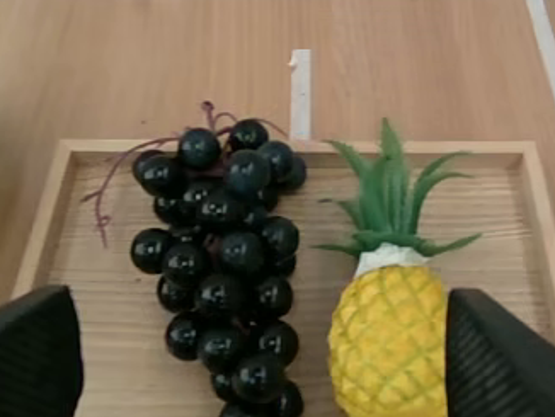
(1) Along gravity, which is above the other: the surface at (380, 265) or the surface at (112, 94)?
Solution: the surface at (380, 265)
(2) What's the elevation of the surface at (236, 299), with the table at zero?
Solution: 52 millimetres
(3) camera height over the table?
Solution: 315 millimetres
